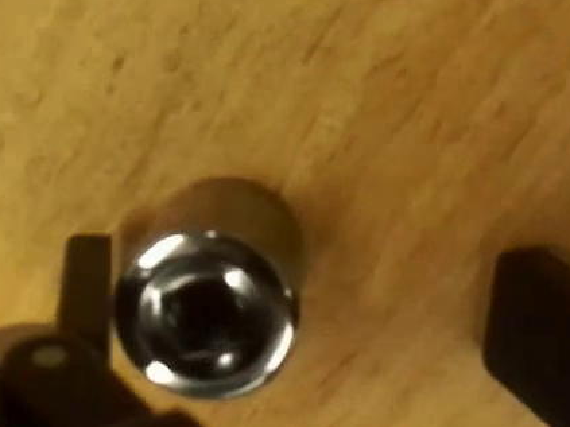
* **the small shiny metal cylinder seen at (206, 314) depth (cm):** 15
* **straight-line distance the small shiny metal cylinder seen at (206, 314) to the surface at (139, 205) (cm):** 3
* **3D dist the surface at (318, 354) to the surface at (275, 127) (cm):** 4
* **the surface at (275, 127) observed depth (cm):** 16
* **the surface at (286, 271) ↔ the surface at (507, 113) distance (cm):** 4
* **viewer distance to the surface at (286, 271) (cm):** 15
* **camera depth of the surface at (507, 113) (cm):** 16
